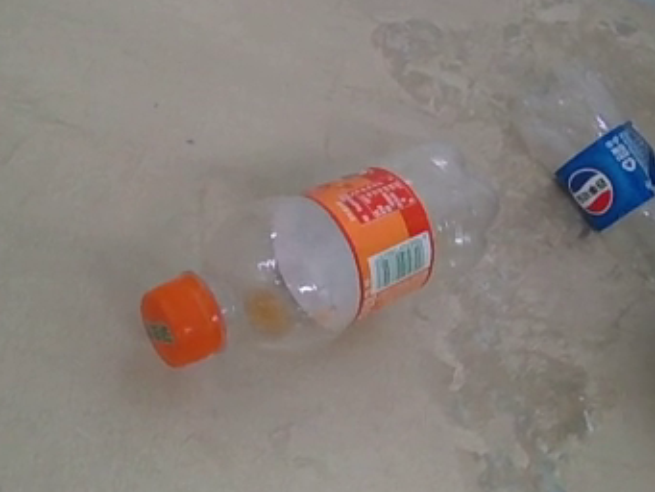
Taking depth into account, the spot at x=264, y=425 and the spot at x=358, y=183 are 10.3 cm apart.
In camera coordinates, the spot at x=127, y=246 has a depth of 31.5 cm.
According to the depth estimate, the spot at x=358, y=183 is 30.3 cm from the camera.
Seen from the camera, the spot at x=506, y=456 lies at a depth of 33.0 cm.
